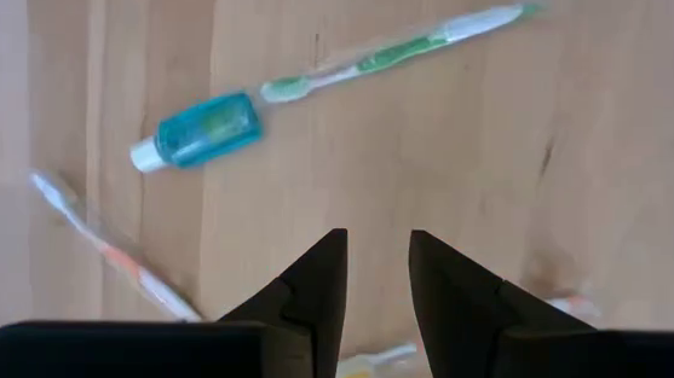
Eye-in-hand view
Is the breadth of the tube smaller than 8 cm?
Answer:
Yep.
Estimate the camera's range to the tube. Use a full sentence.
Answer:
From the viewpoint of this photo, the tube is 26.3 cm away.
Measure how far the green toothbrush at [397, 50] and the tube at [197, 132] are from each other. Use a full sentence.
Answer:
Going straight from the green toothbrush to the tube covers 14.4 cm.
Estimate how far from the lens the green toothbrush is. Use a full sentence.
Answer:
The camera is separated from the green toothbrush by 25.7 cm.
